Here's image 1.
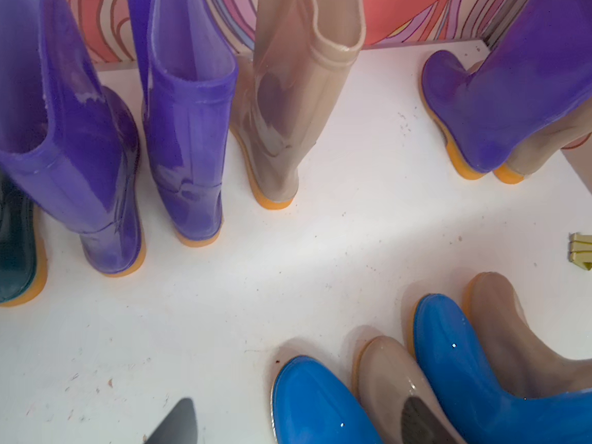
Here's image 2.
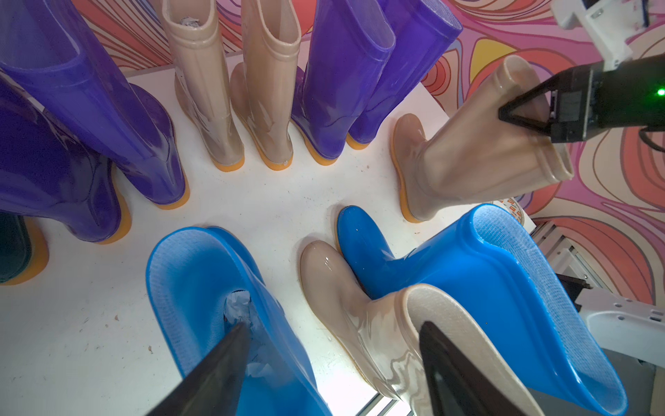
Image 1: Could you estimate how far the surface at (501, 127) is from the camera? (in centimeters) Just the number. 48.7
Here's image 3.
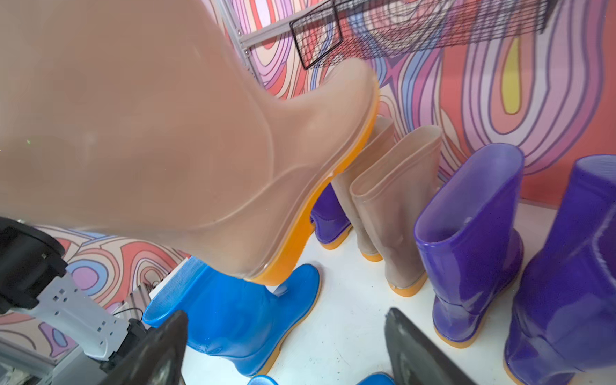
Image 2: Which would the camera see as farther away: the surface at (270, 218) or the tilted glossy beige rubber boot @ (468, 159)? surface at (270, 218)
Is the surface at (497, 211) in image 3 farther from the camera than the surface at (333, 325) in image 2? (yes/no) No.
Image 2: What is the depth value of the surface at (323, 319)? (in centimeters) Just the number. 36.6
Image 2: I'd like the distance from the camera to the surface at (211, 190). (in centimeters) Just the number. 42.2
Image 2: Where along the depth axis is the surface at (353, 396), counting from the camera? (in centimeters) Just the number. 35.5
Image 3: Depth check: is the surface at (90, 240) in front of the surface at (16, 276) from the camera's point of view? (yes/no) No.
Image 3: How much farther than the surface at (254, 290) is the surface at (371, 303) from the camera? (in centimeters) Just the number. 10.1
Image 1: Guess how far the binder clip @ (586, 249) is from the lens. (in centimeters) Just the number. 55.3
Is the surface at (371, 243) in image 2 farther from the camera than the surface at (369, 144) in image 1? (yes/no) No.
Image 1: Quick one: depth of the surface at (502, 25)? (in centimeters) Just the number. 76.9
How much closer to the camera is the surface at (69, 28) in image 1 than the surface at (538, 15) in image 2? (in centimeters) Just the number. 24.2
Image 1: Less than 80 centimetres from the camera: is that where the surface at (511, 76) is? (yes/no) Yes.
